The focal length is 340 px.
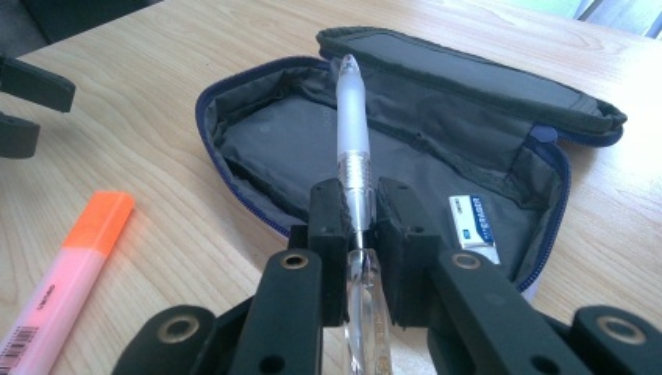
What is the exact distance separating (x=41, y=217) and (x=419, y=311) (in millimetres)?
252

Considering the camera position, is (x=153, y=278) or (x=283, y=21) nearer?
(x=153, y=278)

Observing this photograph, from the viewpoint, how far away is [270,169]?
0.716 ft

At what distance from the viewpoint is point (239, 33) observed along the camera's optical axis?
1.201 ft

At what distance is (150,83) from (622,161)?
381mm

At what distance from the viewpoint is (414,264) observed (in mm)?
75

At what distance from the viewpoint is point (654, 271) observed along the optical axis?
0.578ft

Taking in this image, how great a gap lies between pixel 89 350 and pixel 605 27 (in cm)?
49.2

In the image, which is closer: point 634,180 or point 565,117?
point 565,117

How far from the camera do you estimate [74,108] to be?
0.29 m

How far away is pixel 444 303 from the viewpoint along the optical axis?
6.6 centimetres

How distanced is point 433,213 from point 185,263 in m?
0.14

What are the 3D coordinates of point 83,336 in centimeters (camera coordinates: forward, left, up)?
(17.0, 12.4, -7.5)

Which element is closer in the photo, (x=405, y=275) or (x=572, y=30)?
(x=405, y=275)

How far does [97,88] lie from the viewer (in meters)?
0.31

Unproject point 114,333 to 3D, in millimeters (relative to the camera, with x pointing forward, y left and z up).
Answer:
(170, 109, -74)

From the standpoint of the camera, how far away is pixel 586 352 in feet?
0.17

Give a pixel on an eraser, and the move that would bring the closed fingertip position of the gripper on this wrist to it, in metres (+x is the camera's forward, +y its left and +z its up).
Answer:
(476, 221), offset (0.067, -0.069, -0.012)
